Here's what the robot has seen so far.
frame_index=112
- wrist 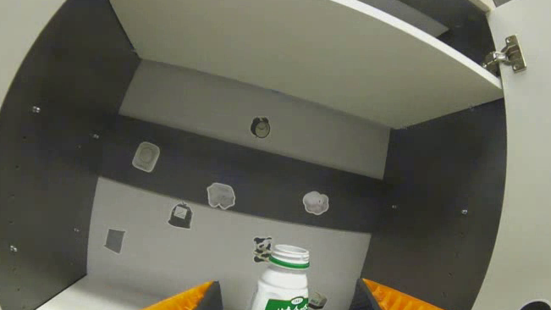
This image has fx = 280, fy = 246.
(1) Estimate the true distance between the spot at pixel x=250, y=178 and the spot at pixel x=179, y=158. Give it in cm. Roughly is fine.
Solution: 12 cm.
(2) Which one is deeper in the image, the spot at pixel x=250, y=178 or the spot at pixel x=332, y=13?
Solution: The spot at pixel x=250, y=178.
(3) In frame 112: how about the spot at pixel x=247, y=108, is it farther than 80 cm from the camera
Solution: No.
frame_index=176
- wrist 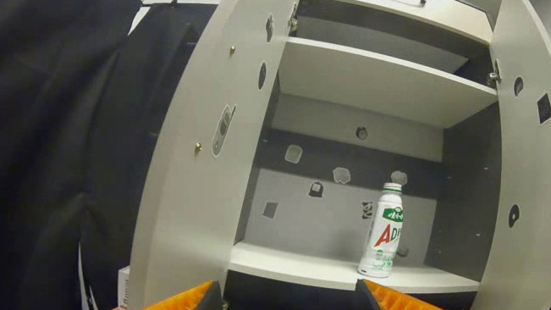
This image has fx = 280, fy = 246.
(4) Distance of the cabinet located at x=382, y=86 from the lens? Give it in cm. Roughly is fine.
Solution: 59 cm.
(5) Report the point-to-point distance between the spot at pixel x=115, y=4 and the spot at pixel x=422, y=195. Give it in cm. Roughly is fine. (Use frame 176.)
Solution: 138 cm.
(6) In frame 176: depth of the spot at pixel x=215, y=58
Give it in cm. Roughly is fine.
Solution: 20 cm.
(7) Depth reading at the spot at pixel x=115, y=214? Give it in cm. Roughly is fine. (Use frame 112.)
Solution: 40 cm.
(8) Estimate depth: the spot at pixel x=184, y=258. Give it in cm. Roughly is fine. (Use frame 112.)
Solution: 42 cm.
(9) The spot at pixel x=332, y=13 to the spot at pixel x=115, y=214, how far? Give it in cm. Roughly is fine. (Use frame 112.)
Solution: 46 cm.
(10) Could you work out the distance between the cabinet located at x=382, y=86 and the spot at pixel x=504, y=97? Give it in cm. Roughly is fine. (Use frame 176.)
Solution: 30 cm.
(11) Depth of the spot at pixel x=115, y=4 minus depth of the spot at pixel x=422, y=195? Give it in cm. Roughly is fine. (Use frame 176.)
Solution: 12 cm.
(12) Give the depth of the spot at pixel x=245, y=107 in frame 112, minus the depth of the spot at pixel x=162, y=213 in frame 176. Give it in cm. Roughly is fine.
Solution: 29 cm.
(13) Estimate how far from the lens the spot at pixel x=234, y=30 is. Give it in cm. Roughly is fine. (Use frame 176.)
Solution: 23 cm.
